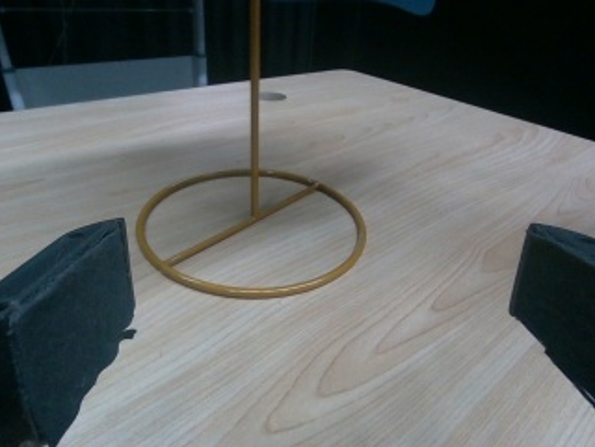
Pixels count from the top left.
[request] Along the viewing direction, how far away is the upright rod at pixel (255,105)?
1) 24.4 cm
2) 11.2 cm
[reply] 1)
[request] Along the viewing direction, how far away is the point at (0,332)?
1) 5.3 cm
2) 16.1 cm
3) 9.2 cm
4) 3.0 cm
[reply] 1)
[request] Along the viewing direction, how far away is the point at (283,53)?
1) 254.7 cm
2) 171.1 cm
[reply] 1)
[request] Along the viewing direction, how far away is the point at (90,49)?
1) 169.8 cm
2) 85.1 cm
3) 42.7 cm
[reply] 1)
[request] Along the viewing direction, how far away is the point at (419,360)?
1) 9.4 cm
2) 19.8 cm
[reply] 2)
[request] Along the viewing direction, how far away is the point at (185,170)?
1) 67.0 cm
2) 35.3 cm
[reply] 2)
